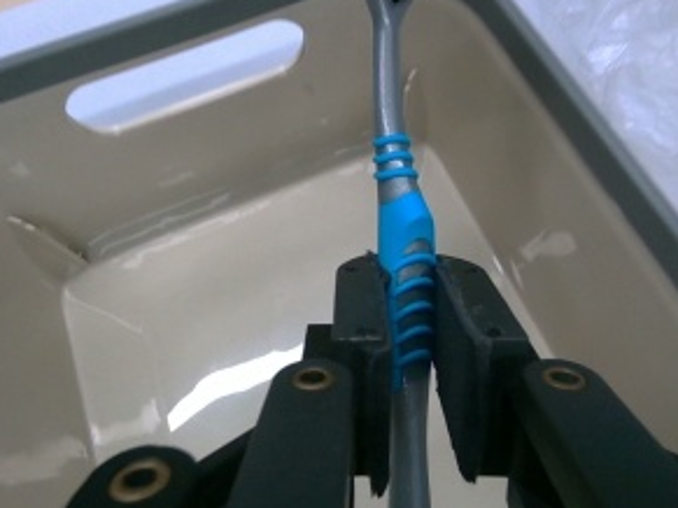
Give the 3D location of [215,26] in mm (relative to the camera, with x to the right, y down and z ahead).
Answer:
(-39, -73, 166)

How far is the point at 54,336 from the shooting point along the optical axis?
20.1 cm

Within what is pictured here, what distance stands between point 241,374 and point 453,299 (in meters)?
0.129

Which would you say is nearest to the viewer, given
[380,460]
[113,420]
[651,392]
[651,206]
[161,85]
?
[380,460]

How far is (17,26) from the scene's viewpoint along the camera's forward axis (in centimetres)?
28.6

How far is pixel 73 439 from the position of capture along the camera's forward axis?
0.614ft

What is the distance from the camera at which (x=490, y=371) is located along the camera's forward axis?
7.3 cm

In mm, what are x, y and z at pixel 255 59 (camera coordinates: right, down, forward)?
(-42, -98, 258)

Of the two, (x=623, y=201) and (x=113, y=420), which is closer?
(x=623, y=201)

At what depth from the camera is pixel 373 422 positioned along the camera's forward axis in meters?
0.073

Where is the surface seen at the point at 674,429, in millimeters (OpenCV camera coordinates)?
(96, 50, 138)

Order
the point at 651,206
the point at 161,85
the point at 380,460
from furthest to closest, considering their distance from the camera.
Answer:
the point at 161,85
the point at 651,206
the point at 380,460

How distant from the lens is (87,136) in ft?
0.597

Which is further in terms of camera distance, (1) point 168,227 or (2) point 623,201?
(1) point 168,227

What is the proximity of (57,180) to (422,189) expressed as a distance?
0.143 metres

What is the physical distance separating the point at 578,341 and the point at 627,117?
121 millimetres

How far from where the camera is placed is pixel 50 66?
0.160 meters

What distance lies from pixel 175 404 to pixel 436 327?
0.435 ft

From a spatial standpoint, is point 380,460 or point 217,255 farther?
point 217,255

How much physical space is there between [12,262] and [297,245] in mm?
105

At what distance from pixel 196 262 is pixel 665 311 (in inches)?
6.71

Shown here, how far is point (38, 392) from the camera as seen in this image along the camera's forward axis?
0.180 meters

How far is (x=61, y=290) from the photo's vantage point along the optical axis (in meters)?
0.214
